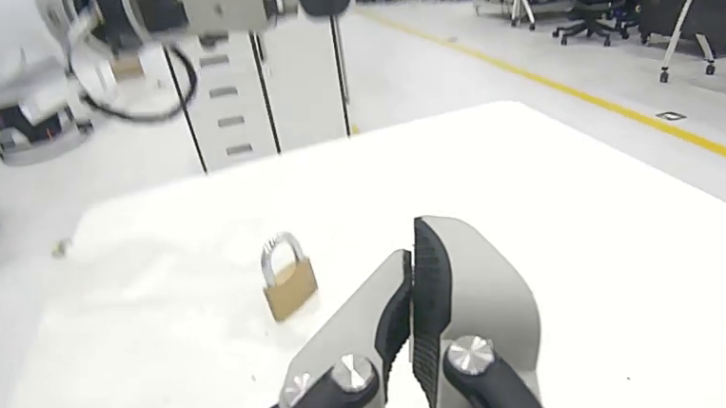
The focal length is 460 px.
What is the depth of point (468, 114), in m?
0.659
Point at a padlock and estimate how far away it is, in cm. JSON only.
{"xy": [288, 286], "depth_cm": 34.3}
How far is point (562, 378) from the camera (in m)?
0.271
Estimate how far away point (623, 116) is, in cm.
254.1
